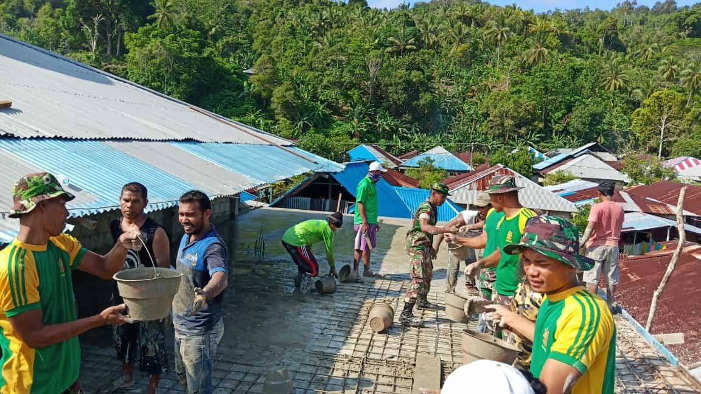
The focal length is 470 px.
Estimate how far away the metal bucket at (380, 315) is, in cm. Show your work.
Edges: (380, 301), (380, 332)
True size ≈ 35.4 cm
Apparent size = 332 − 301 = 31 px
Distance from the camera = focal length × true size / apparent size = 470 × 35.4 / 31 = 536.7 cm
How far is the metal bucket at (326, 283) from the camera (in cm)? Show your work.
Edges: (314, 284), (336, 284)
True size ≈ 30.6 cm
Apparent size = 336 − 314 = 22 px
Distance from the camera = focal length × true size / apparent size = 470 × 30.6 / 22 = 653.7 cm
